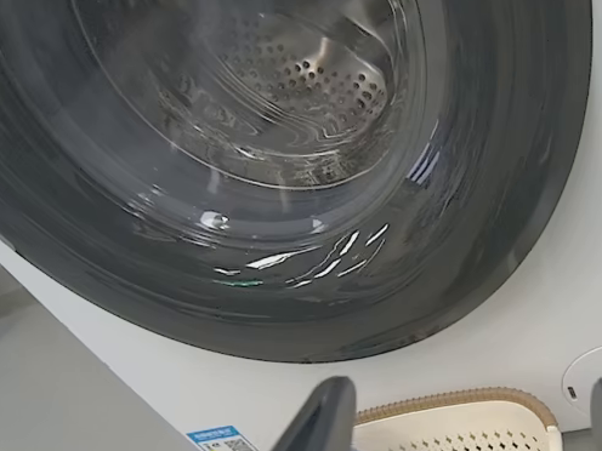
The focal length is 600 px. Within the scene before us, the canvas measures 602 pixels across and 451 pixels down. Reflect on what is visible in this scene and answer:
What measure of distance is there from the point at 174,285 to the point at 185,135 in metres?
0.115

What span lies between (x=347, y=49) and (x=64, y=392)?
101.3 cm

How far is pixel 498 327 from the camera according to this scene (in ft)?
1.489

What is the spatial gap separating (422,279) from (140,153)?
0.238m

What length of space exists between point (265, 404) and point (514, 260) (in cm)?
31.4

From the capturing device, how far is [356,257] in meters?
0.425

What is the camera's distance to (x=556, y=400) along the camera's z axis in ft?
1.585

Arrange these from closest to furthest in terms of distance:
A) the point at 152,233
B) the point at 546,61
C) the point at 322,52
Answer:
the point at 546,61 < the point at 322,52 < the point at 152,233

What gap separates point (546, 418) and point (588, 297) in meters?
0.097

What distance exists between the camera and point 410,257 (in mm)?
397

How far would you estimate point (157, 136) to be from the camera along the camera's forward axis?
49.8cm

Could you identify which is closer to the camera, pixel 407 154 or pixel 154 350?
pixel 407 154

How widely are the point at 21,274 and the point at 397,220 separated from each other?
0.343 meters

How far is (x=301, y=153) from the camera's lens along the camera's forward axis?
0.478 metres

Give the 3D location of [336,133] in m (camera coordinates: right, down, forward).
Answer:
(0.028, -0.067, 0.458)

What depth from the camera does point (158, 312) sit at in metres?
0.506

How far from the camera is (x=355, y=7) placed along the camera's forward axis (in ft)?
1.302

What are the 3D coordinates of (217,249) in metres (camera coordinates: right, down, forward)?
(-0.060, 0.019, 0.486)

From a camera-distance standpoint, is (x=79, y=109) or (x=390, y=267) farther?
(x=79, y=109)

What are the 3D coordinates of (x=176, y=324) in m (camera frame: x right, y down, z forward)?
(-0.096, 0.080, 0.507)

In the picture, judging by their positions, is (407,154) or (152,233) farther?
(152,233)

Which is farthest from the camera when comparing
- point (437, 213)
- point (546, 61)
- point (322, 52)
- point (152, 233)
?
point (152, 233)

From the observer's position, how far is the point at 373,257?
41.5 cm
